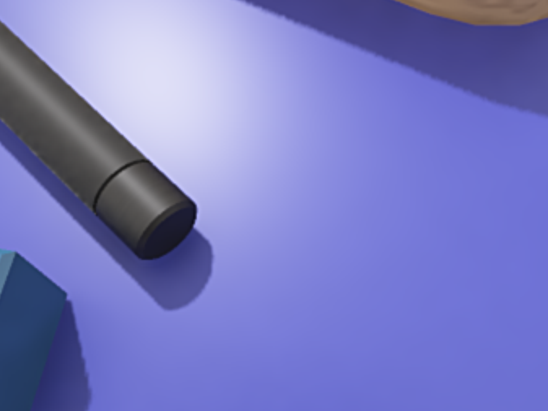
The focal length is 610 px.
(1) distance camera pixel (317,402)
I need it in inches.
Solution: about 4.7 inches
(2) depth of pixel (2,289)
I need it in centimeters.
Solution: about 10.4 centimeters
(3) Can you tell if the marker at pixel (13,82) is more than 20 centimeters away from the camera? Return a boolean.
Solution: false
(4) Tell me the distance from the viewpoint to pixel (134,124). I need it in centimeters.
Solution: about 14.8 centimeters
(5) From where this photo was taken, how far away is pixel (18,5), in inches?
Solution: about 6.5 inches
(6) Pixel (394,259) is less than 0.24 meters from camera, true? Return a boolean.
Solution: true
